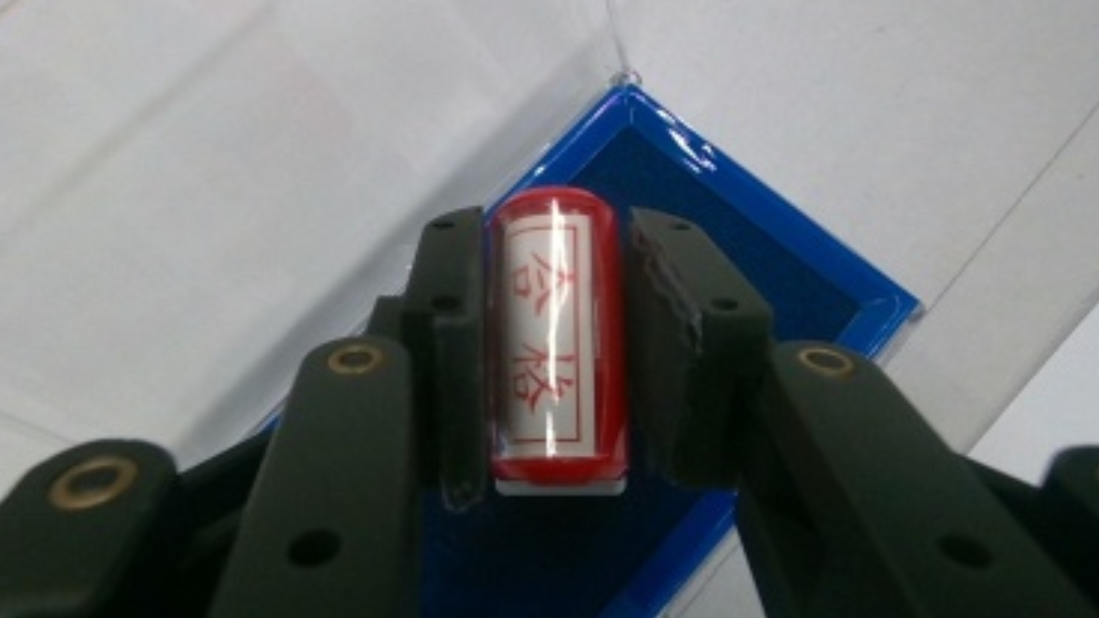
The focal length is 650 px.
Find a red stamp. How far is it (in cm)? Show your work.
Location: (559, 338)
Edge pixels: (548, 189), (561, 494)
Size in the image = √((561 − 548)² + (494 − 189)²) = 305 px
Real size ≈ 4.9 cm
Depth = focal length × real size ÷ size in the image = 650 × 4.9 ÷ 305 = 10.4 cm
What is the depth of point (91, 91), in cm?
17.8
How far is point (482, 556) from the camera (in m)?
0.128
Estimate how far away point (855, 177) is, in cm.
16.0
